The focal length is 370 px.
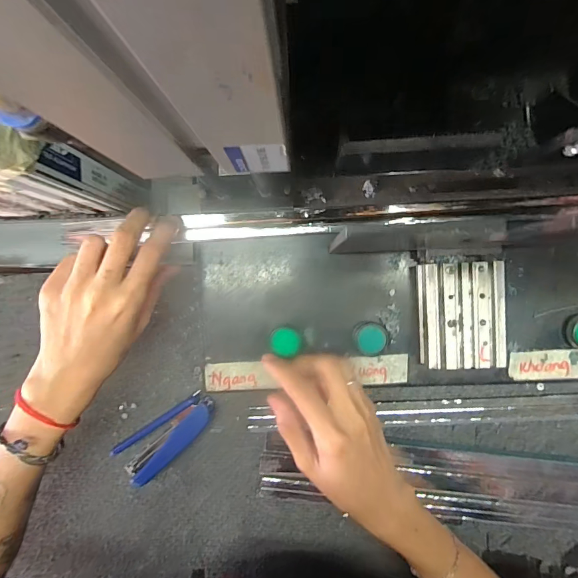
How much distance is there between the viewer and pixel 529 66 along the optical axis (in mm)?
288

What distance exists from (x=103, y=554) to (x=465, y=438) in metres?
0.402

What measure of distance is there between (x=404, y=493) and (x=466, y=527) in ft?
0.570

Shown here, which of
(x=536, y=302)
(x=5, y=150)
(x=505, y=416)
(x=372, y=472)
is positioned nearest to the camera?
(x=5, y=150)

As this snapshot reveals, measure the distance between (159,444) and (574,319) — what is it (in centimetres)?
38.8

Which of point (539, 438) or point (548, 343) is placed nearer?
point (548, 343)

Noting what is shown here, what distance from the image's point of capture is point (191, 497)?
1.299ft

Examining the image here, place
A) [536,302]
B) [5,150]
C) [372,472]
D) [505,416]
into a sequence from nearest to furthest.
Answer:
[5,150]
[372,472]
[536,302]
[505,416]

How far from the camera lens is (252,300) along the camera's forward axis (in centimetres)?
31.0

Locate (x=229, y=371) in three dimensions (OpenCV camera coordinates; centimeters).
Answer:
(-5.0, 6.9, 31.2)

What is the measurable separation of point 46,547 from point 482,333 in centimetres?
48.4

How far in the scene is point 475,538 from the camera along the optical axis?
0.390 meters

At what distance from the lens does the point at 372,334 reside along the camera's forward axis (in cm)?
29.5

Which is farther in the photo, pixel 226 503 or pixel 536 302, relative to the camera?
pixel 226 503

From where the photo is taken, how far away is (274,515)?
1.286ft

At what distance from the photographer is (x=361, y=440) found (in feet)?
0.834

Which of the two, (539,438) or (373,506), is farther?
(539,438)

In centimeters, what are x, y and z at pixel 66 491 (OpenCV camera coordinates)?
(-23.6, 21.5, 39.5)

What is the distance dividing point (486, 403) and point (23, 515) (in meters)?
0.423

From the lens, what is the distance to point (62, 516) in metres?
0.395

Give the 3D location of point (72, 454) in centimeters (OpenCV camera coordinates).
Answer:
(-23.0, 17.6, 39.5)

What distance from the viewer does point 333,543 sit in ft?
1.287
